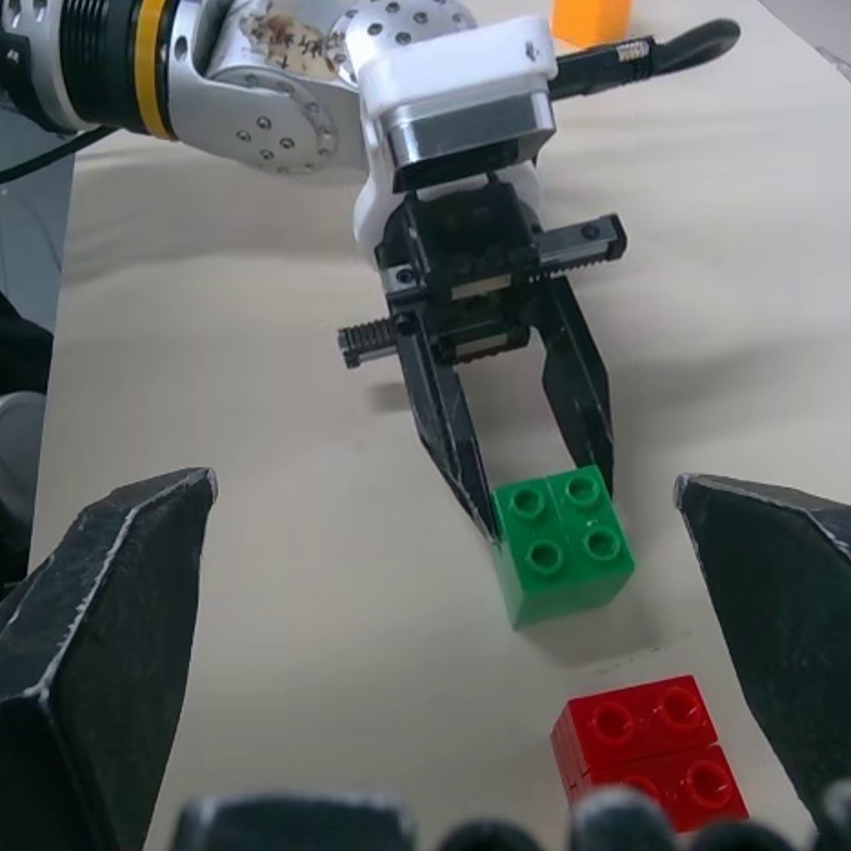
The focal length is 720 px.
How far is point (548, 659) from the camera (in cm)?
20.1
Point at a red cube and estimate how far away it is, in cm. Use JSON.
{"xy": [648, 751], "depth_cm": 15.9}
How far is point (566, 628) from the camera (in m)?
0.206
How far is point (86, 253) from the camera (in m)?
0.313
